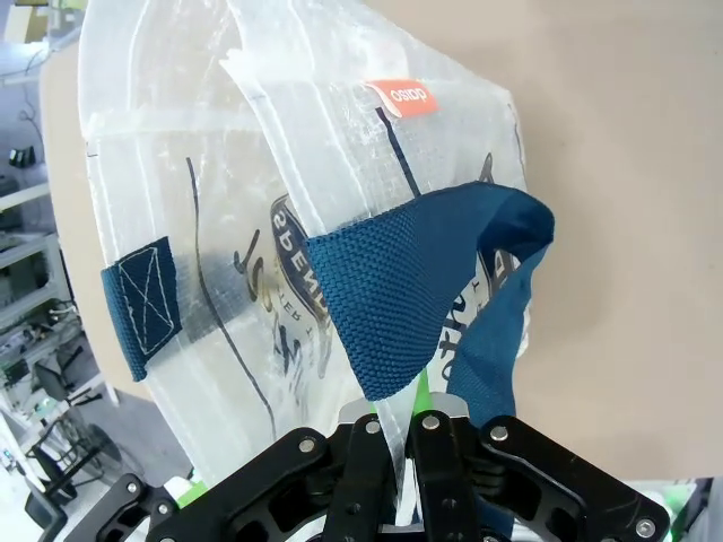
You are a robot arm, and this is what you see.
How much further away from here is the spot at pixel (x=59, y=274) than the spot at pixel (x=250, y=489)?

1.840 meters, approximately.

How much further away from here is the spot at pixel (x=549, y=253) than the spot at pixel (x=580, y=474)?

0.272 meters, approximately.

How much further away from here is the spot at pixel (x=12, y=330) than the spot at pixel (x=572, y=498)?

1.719 meters, approximately.

